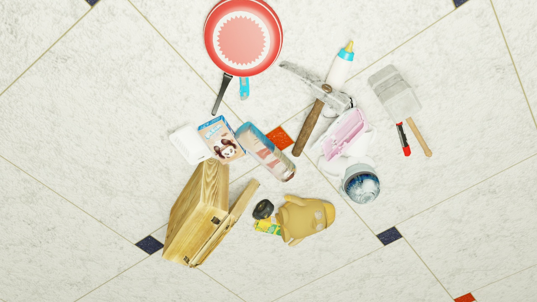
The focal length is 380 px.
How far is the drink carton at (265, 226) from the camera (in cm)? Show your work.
Edges: (254, 221), (280, 226)
Physical span ≈ 9.6 cm
Apparent span = √((280 − 254)² + (226 − 221)²) = 26 px
Distance from the camera = focal length × physical span / apparent span = 380 × 9.6 / 26 = 140.3 cm
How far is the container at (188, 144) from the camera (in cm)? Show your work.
Edges: (179, 127), (200, 162)
Physical span ≈ 12.6 cm
Apparent span = √((200 − 179)² + (162 − 127)²) = 41 px
Distance from the camera = focal length × physical span / apparent span = 380 × 12.6 / 41 = 116.8 cm
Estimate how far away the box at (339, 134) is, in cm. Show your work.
Edges: (363, 112), (323, 153)
Physical span ≈ 17.2 cm
Apparent span = √((363 − 323)² + (153 − 112)²) = 57 px
Distance from the camera = focal length × physical span / apparent span = 380 × 17.2 / 57 = 114.7 cm
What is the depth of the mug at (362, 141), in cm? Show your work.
Edges: (374, 126), (347, 156)
Physical span ≈ 12.9 cm
Apparent span = √((374 − 347)² + (156 − 126)²) = 40 px
Distance from the camera = focal length × physical span / apparent span = 380 × 12.9 / 40 = 122.5 cm
